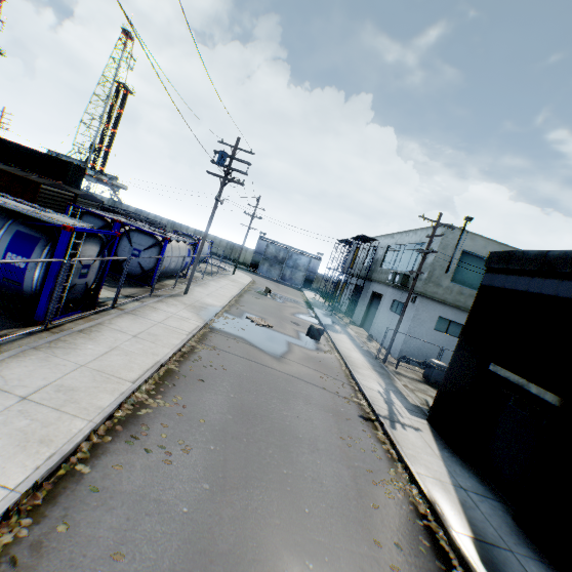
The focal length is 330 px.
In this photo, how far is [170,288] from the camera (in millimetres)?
20138

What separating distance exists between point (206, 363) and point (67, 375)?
4722 mm

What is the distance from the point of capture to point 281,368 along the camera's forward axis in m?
14.0

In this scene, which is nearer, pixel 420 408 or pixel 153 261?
pixel 420 408

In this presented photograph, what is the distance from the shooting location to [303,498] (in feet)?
22.6

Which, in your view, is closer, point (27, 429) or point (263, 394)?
point (27, 429)

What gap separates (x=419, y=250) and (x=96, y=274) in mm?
18196

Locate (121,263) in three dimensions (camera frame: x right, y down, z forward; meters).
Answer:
(-9.46, -1.26, 18.51)

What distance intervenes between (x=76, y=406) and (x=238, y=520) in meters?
3.88

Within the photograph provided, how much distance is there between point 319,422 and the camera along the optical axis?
10405mm

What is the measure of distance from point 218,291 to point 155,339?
537 inches

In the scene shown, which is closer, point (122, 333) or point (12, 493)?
point (12, 493)

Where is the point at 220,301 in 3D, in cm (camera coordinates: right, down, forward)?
(-432, 105, 2163)

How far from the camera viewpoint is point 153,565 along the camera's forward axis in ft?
14.9

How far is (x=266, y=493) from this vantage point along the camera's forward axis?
21.7ft

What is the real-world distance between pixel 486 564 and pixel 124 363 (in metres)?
9.27

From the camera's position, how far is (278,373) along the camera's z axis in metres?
13.2

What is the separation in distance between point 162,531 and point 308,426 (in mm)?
5458

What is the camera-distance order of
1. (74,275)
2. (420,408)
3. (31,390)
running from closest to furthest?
(31,390) < (74,275) < (420,408)

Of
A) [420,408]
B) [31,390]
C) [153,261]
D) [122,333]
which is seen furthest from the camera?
[153,261]

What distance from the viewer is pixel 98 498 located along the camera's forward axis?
16.9 feet

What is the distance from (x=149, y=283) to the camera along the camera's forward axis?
60.8ft

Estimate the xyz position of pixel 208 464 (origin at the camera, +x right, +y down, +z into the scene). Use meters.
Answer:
(-1.58, 3.63, 6.79)
